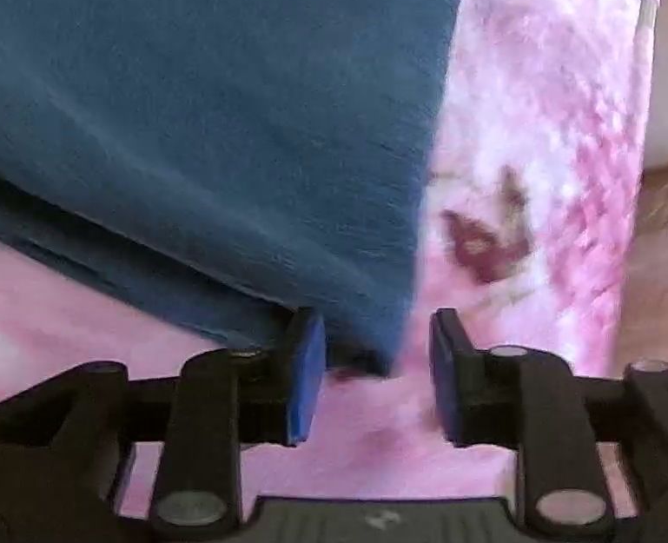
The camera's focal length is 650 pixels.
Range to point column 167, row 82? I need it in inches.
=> Approx. 7.5 in.
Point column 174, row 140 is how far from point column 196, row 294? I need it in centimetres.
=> Approx. 4.6 cm.
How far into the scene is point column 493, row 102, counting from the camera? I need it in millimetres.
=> Approx. 303 mm.
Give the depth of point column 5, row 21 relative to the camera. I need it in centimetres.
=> Approx. 16.1 cm.
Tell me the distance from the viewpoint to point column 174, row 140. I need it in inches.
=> Approx. 7.4 in.
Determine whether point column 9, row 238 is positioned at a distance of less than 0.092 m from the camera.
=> No.
